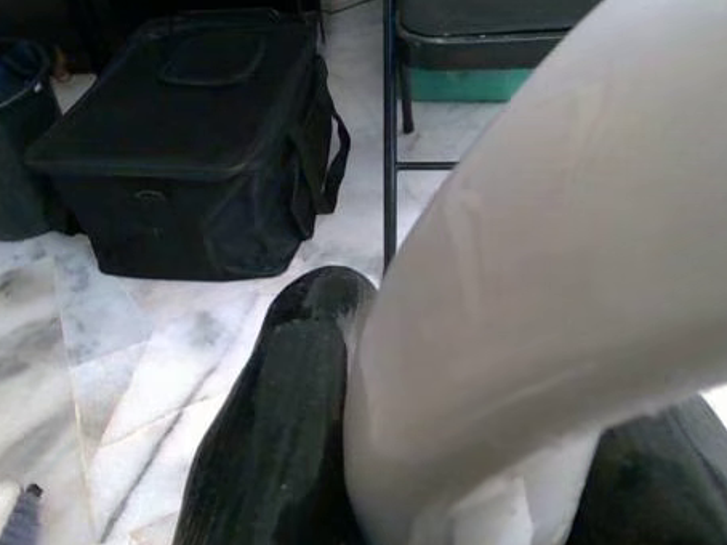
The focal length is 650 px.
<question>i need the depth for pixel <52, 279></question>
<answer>Approx. 103.8 cm.</answer>
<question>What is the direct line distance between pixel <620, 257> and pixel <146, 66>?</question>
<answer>Approx. 111.1 cm.</answer>
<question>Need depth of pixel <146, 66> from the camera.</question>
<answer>Approx. 104.8 cm.</answer>
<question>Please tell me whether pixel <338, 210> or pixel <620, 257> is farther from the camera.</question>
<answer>Pixel <338, 210>.</answer>
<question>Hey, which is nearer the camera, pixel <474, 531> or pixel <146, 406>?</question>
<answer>Pixel <474, 531>.</answer>
